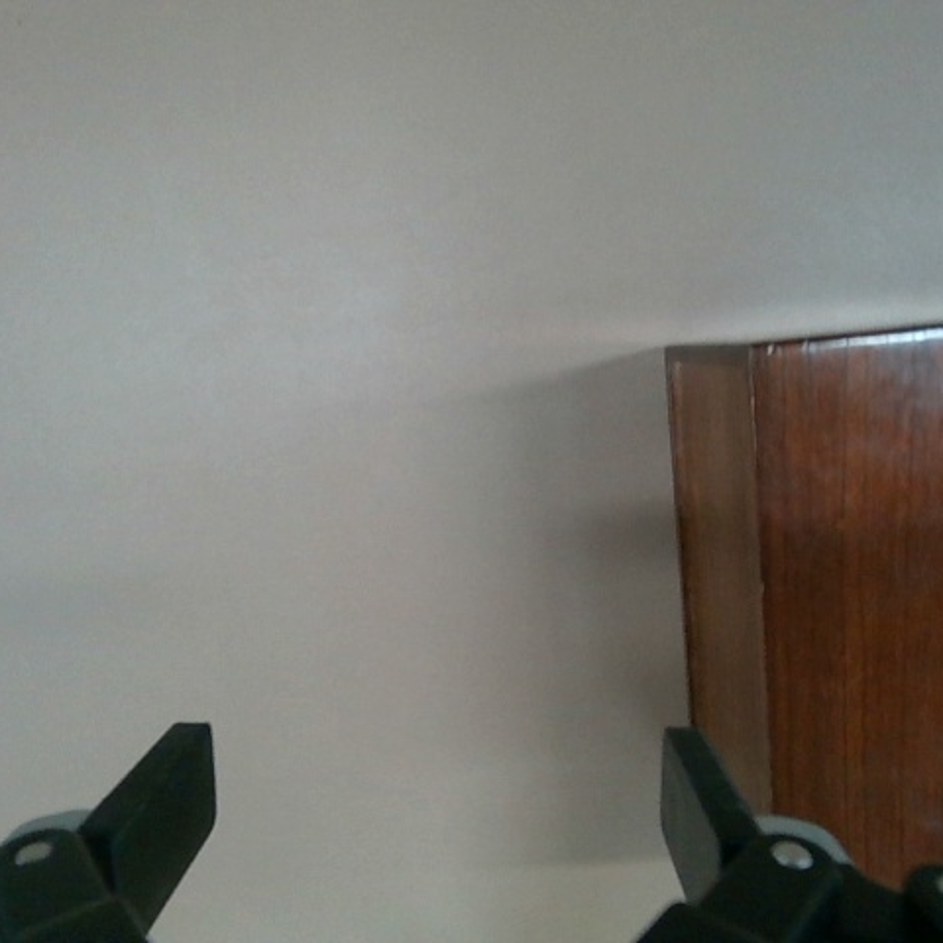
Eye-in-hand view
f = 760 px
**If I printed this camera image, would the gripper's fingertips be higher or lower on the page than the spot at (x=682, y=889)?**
higher

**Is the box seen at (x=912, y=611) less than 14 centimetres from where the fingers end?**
no

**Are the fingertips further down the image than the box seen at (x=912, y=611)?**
yes

